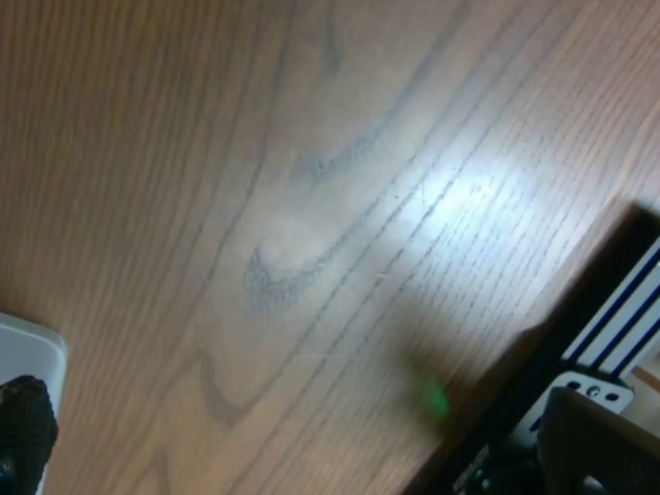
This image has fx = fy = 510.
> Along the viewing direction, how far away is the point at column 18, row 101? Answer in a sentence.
Relative to the camera, the point at column 18, row 101 sits at a depth of 21.4 cm.
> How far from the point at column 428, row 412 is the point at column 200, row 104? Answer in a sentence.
The vector from the point at column 200, row 104 to the point at column 428, row 412 has a length of 25.7 cm.
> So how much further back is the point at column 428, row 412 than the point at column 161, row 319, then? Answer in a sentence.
Seen from the camera, the point at column 428, row 412 lies further off than the point at column 161, row 319 by about 8.0 cm.
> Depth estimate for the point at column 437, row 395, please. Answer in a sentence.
The point at column 437, row 395 sits 35.6 cm from the camera.
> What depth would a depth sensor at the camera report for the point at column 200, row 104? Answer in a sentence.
By my estimate, the point at column 200, row 104 is 23.2 cm from the camera.
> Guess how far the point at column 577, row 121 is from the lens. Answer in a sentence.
The point at column 577, row 121 has a depth from the camera of 27.7 cm.
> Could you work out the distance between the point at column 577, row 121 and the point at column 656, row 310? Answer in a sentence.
The real-world distance between the point at column 577, row 121 and the point at column 656, row 310 is approximately 13.8 cm.
